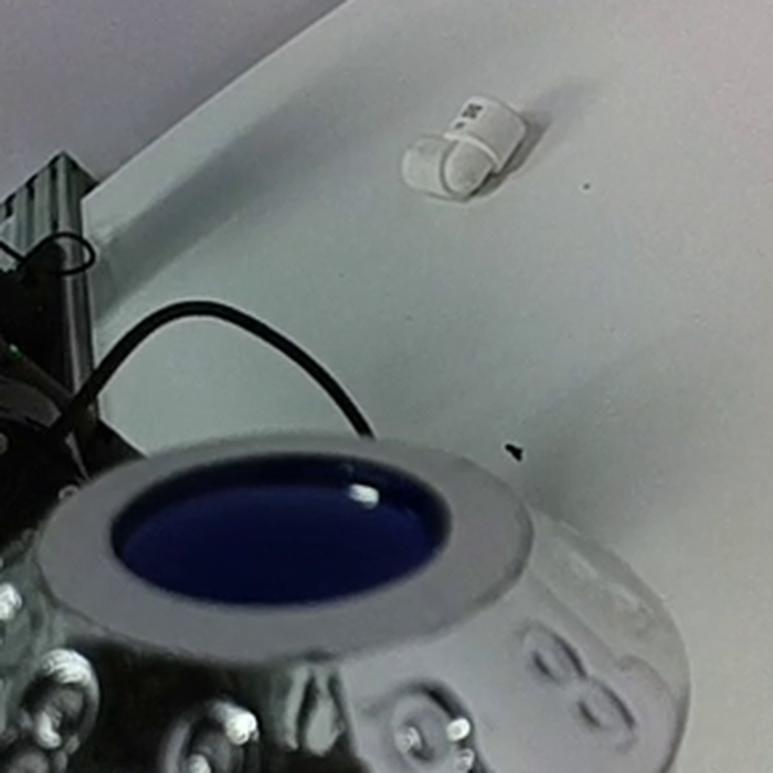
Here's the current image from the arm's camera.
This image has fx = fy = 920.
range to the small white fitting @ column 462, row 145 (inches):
18.8
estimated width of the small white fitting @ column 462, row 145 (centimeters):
3.8
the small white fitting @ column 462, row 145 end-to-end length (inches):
2.8
